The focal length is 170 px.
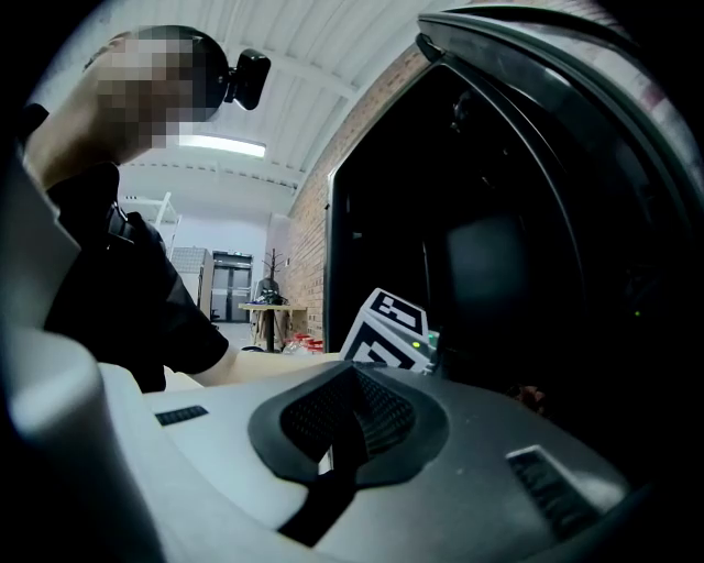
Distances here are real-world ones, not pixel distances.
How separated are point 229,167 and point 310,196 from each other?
1659mm

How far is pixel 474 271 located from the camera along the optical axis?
36.0 centimetres

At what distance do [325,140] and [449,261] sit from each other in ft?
6.98

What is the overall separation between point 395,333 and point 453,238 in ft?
1.35

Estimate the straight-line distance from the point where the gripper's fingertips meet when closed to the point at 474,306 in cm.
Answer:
39.3

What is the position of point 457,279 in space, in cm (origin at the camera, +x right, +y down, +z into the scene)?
(27.3, 0.4, 39.6)

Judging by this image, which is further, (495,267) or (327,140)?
(327,140)

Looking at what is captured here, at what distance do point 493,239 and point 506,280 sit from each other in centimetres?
10.3

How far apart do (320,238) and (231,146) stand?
1.58 meters

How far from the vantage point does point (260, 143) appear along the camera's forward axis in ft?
4.65

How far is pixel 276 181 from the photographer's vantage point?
2.48 m

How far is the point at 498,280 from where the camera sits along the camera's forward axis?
1.020ft

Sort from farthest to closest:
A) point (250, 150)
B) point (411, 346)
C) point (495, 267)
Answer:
point (250, 150) → point (495, 267) → point (411, 346)

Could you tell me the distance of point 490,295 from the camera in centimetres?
32.5

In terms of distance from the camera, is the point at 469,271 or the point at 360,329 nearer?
the point at 360,329

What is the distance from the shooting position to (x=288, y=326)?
2026 millimetres

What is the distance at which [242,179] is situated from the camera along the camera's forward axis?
2241 mm

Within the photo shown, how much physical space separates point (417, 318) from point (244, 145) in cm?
233.2

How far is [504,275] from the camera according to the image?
0.987 ft

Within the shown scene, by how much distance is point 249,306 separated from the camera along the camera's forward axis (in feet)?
4.16

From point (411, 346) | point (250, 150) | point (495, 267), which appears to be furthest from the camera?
point (250, 150)

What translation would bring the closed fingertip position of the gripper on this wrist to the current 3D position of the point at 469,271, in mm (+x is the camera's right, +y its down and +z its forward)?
(300, -72, 264)

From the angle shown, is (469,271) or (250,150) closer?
(469,271)

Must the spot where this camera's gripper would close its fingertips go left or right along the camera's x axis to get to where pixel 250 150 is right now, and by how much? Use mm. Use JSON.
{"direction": "left", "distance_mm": 1178}

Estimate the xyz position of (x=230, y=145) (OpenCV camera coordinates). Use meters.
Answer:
(-1.385, -1.497, 1.309)

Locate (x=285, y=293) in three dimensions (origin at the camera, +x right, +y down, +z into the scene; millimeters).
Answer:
(-1004, 216, 2346)
